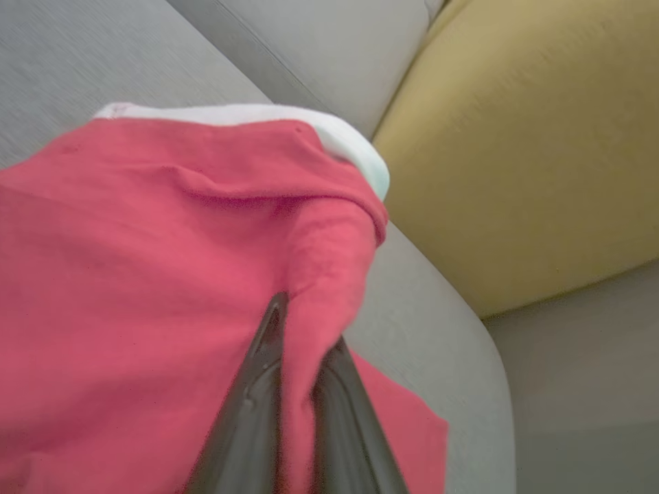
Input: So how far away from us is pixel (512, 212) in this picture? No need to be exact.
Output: 42 centimeters.
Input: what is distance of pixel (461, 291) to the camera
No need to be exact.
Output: 51 centimeters.
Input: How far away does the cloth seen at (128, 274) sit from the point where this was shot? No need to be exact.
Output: 11 centimeters.
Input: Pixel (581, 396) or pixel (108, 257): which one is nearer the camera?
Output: Pixel (108, 257).
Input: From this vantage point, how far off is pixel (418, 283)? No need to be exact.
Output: 38 centimeters.
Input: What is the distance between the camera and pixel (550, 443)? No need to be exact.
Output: 38 centimeters.
